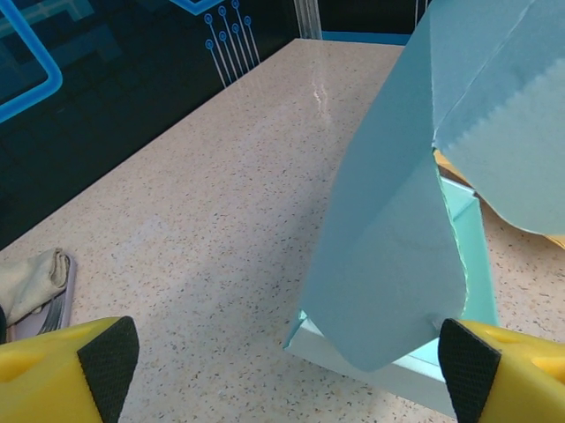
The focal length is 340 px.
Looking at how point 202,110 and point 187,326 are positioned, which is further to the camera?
point 202,110

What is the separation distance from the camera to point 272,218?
413 mm

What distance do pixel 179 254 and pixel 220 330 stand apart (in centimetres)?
12.0

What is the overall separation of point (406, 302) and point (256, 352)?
22.0 centimetres

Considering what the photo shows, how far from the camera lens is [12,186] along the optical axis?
48.0 centimetres

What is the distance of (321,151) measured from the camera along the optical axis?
482 mm

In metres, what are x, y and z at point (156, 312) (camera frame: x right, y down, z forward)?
(-0.131, 0.106, 0.356)

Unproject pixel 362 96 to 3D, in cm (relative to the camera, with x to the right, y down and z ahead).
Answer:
(13.0, -18.7, 55.8)

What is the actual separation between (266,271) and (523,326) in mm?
228

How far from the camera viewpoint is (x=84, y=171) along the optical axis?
1.799 feet

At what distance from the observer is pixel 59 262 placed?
0.41 m

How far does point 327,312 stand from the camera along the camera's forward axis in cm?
15.4

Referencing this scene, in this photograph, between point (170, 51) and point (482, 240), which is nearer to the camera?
point (482, 240)

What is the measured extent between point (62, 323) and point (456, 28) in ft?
1.38

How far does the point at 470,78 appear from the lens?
0.296 feet

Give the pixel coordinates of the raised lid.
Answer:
(397, 220)

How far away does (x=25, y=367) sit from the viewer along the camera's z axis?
70 mm

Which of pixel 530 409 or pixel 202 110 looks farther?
pixel 202 110
